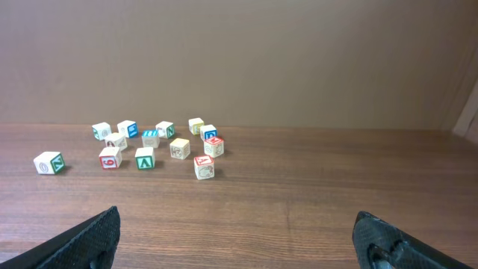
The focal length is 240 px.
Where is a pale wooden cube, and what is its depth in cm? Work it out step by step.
Pixel: (180, 146)
Edges: (170, 149), (190, 149)
Apparent size = 190 - 170 = 20 px
True size ≈ 3.8 cm
Distance from the camera = focal length × true size / apparent size = 240 × 3.8 / 20 = 45.6 cm
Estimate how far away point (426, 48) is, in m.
0.55
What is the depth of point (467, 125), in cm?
59.9
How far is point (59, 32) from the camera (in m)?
0.55
